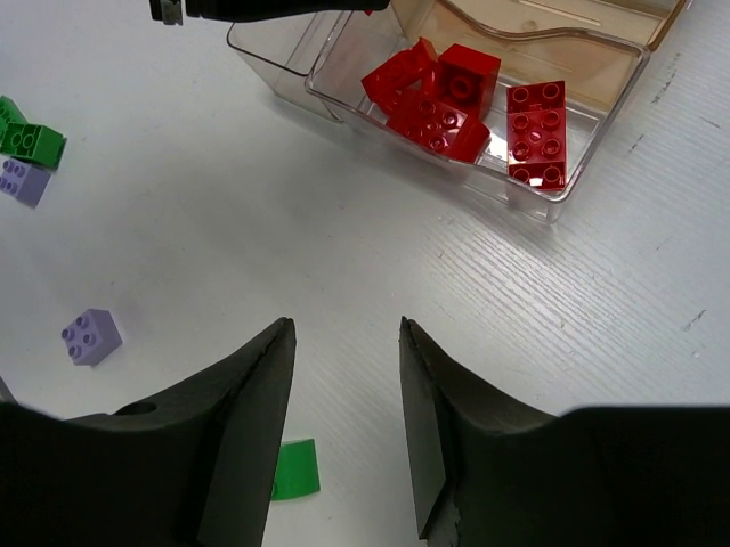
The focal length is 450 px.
1. If a crop box centered on the red lego @ column 441, row 128 were slid until it was centered on the small green brick @ column 31, row 143, would it slide left or right?
(a) right
(b) left
b
2. So that the arms' paths don't cross, which object should the left-hand arm in the image handle, the red lego @ column 441, row 128 or the small green brick @ column 31, row 143?
(a) the red lego
(b) the small green brick
b
